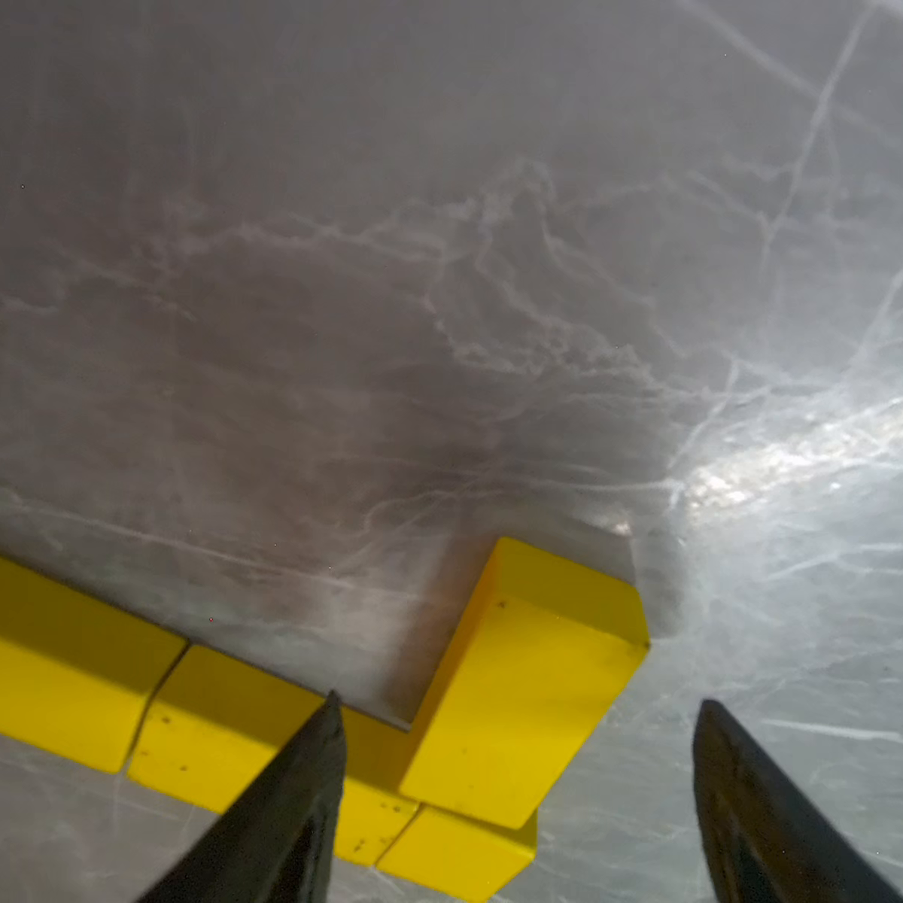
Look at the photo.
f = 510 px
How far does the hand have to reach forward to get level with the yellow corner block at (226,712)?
about 0.008m
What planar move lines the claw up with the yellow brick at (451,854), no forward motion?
0.017m left / 0.048m down
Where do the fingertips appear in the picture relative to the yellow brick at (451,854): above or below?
above
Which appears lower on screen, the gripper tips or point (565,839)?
point (565,839)
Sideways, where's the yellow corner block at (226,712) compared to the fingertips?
0.062m left
